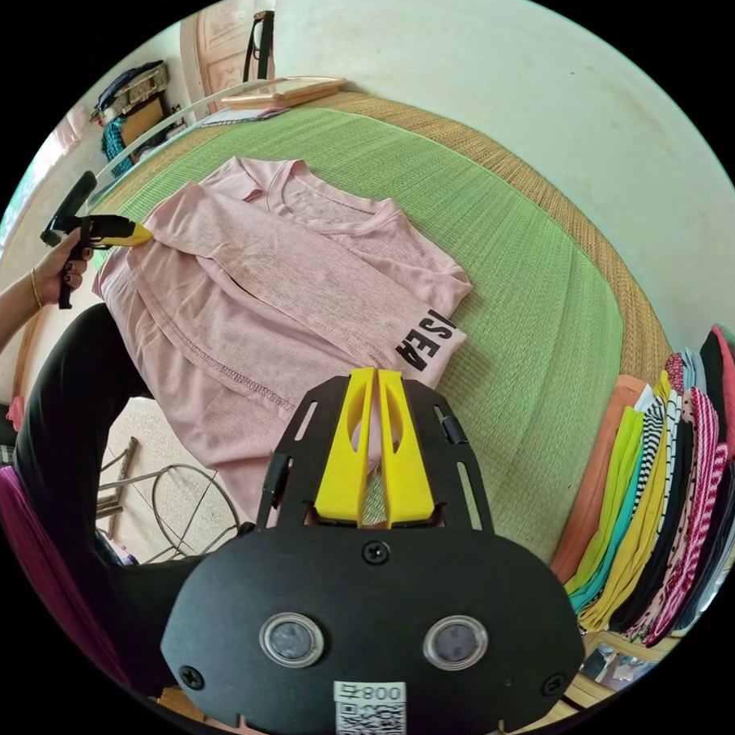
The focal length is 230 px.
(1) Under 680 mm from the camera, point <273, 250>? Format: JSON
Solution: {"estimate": true}
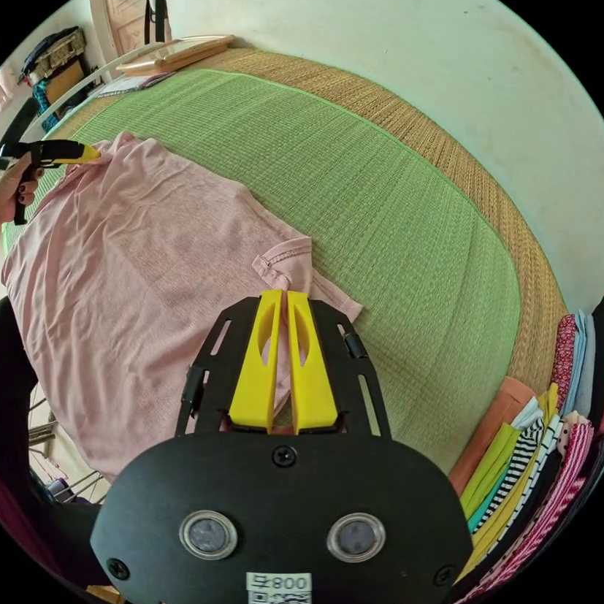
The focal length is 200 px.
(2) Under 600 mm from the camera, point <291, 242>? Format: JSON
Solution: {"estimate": true}
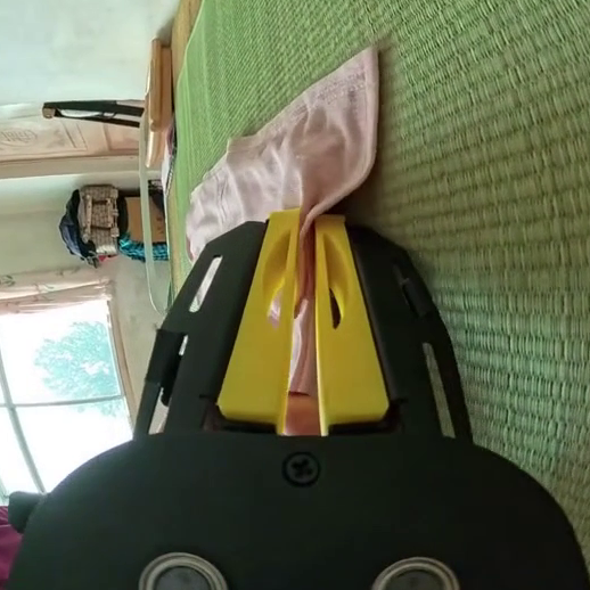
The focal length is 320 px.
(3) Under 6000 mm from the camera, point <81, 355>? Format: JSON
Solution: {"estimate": true}
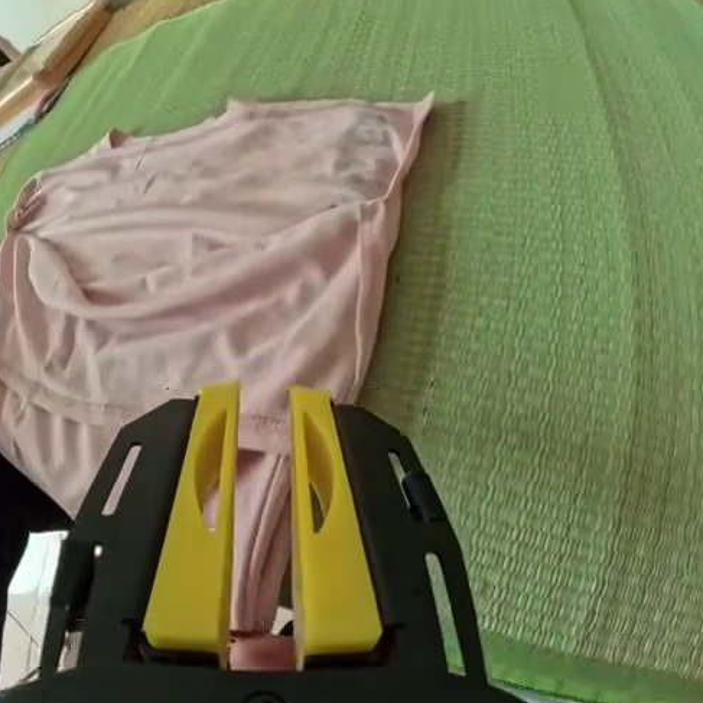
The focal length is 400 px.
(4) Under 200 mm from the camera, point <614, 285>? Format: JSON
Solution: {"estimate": false}
